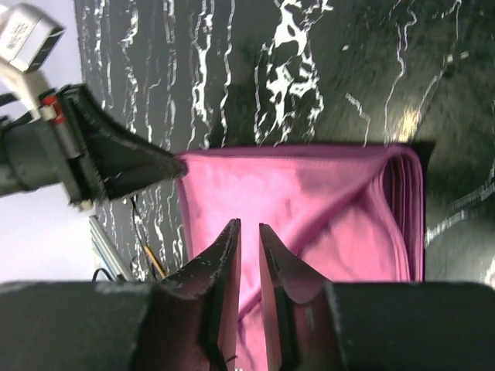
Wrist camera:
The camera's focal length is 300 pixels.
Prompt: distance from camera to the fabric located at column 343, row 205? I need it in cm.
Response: 18.5

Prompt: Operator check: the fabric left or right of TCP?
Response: right

